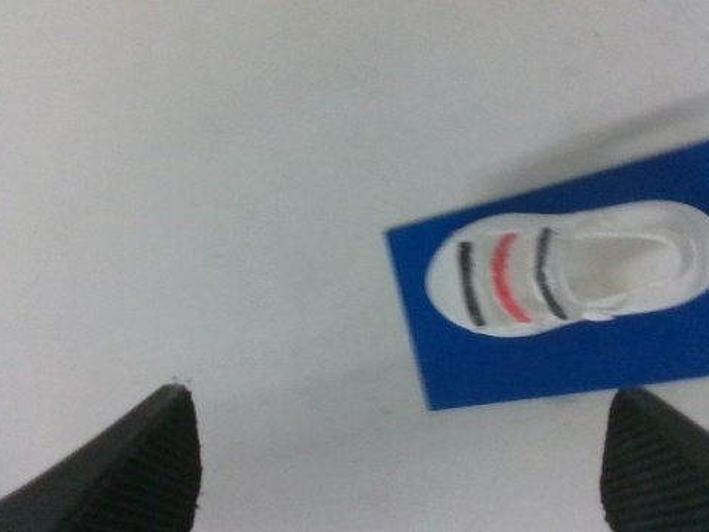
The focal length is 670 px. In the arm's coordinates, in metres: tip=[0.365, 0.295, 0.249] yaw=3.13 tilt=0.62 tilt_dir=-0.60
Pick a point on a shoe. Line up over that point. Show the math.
Shoe: pixel (532, 274)
Spot straight below the gripper: (623, 322)
Gap right in the picture ≈ -0.036 m
Gap up in the picture ≈ 0.023 m
Picture right, in the arm's axes = (cos(yaw), sin(yaw)) = (cos(3.13), sin(3.13)) = (-1.000, 0.012)
Picture up, in the arm's axes = (-sin(yaw), cos(yaw)) = (-0.012, -1.000)
Move = gap right * picture right + gap up * picture up = -0.036 * (-1.000, 0.012) + 0.023 * (-0.012, -1.000) = (0.036, -0.023) m
Target = tip + move = (0.365, 0.295) + (0.036, -0.023) = (0.401, 0.272) m
Distance to move = sqrt(0.036^2 + (-0.023)^2) = 0.043 m
Lined up before the move (within 0.02 m)? 0.043 >= 0.02, so no
